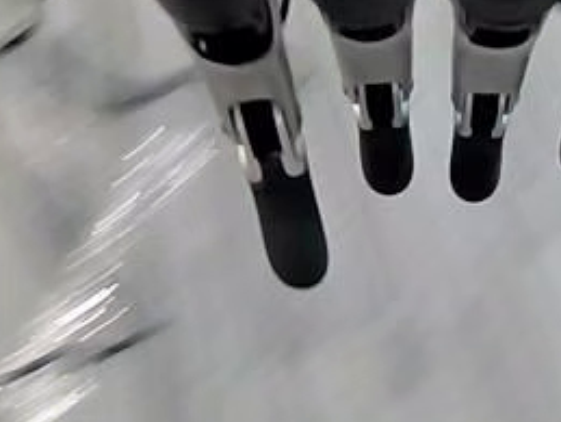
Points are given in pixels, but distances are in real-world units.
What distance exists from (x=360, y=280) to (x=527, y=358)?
186 mm

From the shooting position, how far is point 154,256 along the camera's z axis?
75.3 cm

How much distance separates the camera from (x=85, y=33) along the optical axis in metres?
0.94

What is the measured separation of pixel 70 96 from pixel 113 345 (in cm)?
34.2

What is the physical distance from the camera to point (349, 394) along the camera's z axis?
61.3 cm

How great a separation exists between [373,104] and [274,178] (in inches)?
1.32

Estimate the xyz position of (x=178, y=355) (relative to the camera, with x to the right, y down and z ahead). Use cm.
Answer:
(-10.1, 14.9, 68.8)

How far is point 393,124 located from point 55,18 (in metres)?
0.88

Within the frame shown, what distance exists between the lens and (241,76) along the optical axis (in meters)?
0.13

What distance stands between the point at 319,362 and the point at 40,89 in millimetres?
520

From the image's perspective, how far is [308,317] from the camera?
665mm

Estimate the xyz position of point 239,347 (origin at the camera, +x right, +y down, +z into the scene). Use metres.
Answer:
(-0.040, 0.138, 0.672)

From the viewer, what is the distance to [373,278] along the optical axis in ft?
2.18

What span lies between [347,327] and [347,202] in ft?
0.47

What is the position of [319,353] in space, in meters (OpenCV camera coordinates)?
(0.038, 0.141, 0.642)

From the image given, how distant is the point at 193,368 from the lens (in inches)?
26.60

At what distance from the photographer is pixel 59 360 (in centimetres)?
72.6

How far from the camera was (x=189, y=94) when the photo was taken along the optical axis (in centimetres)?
85.1
